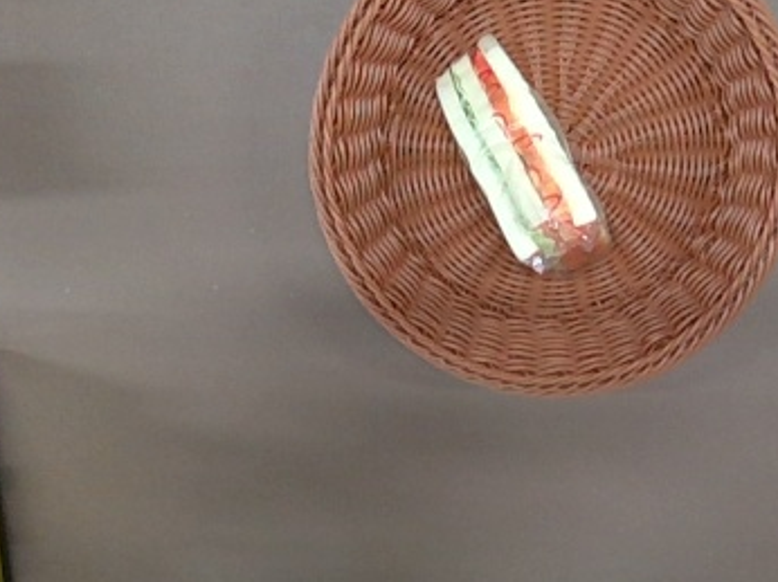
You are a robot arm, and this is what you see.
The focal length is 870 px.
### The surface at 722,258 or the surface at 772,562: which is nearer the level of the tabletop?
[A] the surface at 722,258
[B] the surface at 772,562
B

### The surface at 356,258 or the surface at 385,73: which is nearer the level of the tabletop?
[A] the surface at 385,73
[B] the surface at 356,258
A

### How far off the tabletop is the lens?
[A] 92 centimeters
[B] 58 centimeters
B

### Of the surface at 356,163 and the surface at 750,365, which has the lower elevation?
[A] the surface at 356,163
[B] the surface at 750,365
B

